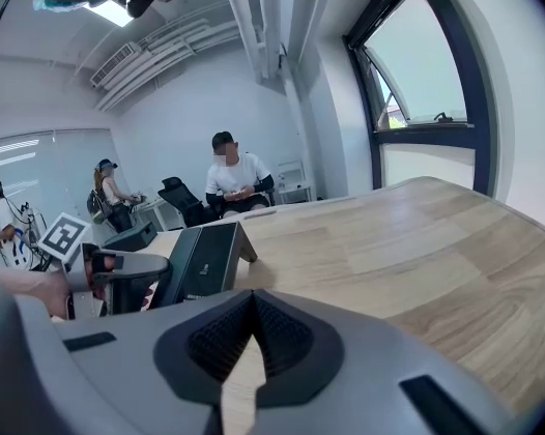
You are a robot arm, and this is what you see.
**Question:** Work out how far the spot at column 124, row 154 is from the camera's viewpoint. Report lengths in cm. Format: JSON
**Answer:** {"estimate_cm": 206}

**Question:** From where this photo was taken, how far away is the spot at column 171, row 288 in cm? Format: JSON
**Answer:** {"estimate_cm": 17}

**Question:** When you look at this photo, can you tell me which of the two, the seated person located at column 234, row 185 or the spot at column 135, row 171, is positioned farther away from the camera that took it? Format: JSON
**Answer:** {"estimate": "spot at column 135, row 171"}

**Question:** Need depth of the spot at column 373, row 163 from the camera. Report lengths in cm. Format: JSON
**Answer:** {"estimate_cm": 119}

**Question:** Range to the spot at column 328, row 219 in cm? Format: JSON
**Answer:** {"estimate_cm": 38}

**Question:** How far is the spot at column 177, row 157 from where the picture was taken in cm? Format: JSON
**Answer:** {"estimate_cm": 216}

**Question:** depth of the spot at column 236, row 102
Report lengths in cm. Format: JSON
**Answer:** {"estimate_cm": 188}

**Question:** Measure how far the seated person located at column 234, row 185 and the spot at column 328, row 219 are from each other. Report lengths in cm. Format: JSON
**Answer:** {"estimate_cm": 107}

